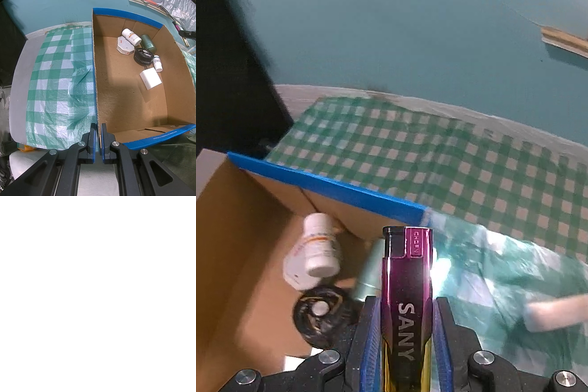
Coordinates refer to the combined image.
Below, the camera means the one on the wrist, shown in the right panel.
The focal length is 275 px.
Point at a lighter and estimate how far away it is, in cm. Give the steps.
Pixel: (405, 310)
Edge pixels: (380, 311), (433, 311)
Span in pixels = 433 - 380 = 53 px
Physical span ≈ 2.1 cm
Distance = focal length × physical span / span in pixels = 275 × 2.1 / 53 = 10.9 cm
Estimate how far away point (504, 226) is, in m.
0.645
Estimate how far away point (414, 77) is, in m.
0.714
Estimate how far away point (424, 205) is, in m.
0.668
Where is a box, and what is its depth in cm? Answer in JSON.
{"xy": [207, 233], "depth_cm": 23.9}
